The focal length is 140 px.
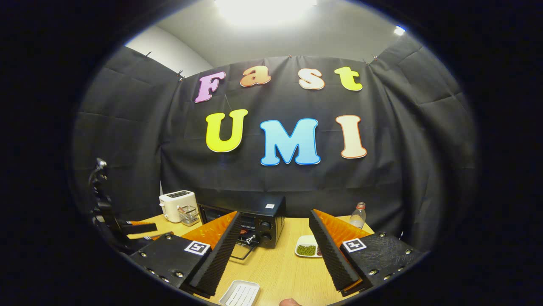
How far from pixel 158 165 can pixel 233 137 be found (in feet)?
2.474

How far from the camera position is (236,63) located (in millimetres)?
966

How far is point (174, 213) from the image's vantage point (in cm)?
51.3

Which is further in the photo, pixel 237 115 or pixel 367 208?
pixel 237 115

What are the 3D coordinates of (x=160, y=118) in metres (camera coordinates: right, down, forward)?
(-1.037, -0.388, 0.895)

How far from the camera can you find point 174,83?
38.08 inches

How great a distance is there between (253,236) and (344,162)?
0.627 meters

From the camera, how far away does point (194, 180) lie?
2.849 ft

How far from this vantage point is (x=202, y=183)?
0.867 meters

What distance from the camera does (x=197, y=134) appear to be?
897 mm

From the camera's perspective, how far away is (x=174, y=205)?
20.55 inches

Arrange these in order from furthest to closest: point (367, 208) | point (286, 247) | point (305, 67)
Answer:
point (305, 67)
point (367, 208)
point (286, 247)

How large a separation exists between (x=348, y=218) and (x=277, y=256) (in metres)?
0.454

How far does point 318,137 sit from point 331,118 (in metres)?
0.165

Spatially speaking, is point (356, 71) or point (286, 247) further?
point (356, 71)

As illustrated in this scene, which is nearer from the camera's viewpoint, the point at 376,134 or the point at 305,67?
the point at 376,134

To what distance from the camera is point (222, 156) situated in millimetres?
859

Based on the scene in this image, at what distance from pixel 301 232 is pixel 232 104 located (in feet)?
3.233

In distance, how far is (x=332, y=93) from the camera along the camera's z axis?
29.96 inches

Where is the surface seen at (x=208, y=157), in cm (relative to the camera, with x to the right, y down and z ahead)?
(-44.9, 1.6, 87.5)

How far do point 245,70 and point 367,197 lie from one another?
1.372 meters

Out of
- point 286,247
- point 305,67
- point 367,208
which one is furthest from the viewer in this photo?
point 305,67

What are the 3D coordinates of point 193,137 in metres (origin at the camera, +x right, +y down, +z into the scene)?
(-0.600, -0.162, 0.899)
